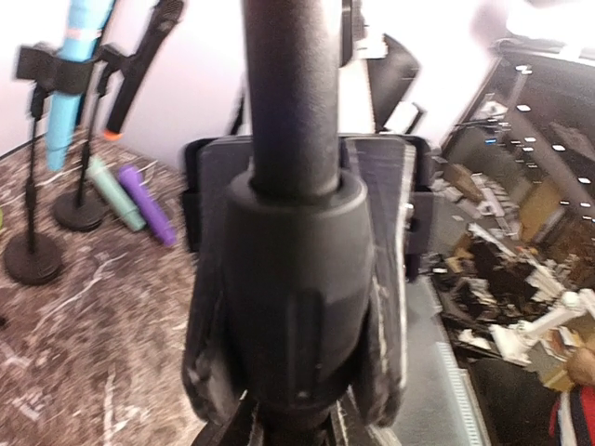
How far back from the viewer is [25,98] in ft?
1.703

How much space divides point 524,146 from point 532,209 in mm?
969

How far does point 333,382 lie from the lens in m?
0.057

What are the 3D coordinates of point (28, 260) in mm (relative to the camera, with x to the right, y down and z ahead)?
(-398, 55, 370)

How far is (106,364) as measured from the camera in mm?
345

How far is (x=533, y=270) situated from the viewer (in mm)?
3033

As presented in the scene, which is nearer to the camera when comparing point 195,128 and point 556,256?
point 195,128

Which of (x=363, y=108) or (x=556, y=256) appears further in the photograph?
(x=556, y=256)

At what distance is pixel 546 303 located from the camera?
2991 mm

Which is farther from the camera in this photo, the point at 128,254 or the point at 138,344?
the point at 128,254

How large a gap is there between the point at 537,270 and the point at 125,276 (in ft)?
13.719

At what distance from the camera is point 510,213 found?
2.426ft

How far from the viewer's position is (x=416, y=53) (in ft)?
2.267

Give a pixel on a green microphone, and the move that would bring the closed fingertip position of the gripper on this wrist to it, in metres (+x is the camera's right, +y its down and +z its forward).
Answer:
(114, 192), offset (-0.355, -0.117, 0.483)

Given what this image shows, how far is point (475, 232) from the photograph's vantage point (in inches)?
137.16

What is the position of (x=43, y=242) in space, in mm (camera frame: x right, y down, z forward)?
(-397, 30, 408)

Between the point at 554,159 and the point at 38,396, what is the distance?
218.44 inches

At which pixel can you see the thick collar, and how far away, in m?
[297,280], 0.048 m

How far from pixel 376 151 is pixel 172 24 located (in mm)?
413
